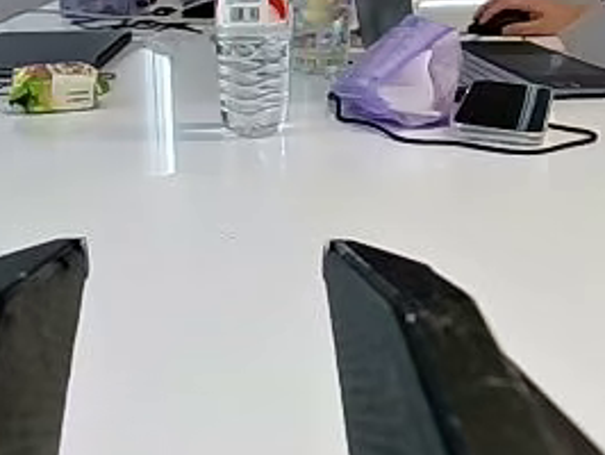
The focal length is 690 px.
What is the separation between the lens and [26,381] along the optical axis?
7.0 centimetres

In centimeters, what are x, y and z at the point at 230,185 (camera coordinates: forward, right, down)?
(52.6, -5.6, -3.2)

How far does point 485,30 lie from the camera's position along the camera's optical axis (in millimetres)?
1095

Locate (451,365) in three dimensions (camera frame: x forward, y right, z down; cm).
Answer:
(6.7, 1.4, 1.3)

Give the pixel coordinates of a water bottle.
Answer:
[249, 7]

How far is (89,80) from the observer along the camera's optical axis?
70.8 centimetres

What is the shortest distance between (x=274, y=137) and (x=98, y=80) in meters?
0.25

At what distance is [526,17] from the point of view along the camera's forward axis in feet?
3.53

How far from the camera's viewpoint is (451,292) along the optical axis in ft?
0.26

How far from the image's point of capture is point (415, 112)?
639mm

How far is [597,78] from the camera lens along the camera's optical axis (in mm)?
811

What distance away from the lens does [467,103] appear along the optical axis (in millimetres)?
664
